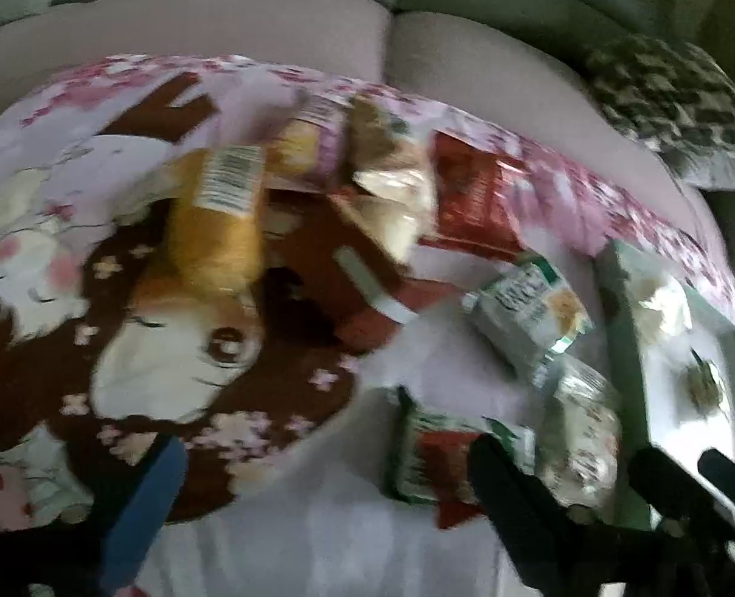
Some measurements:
Which is further into the scene, the cloth seen at <325, 586> or pixel <158, 357>?
Answer: pixel <158, 357>
How far is pixel <599, 115> from where the picture was taken? [centimetres]
Answer: 47.6
Give me the depth of pixel <350, 42>. [centimetres]
Answer: 44.3
